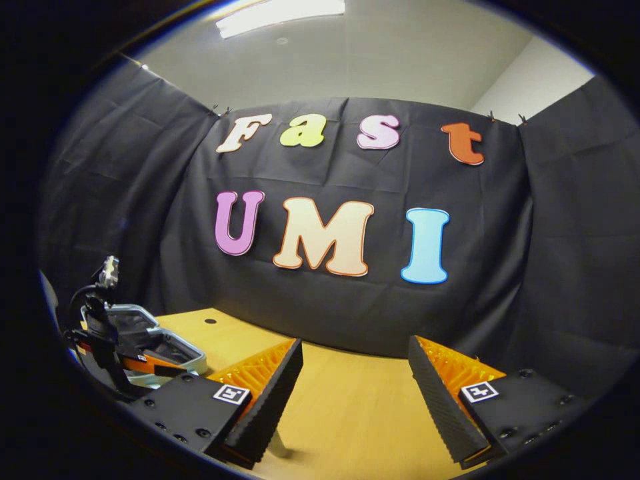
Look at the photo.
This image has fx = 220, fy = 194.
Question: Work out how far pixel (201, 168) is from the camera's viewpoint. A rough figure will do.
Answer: Approximately 40 in.

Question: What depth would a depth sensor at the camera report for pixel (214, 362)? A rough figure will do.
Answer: Approximately 20 in.

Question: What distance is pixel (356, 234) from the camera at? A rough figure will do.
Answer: Approximately 30 in.

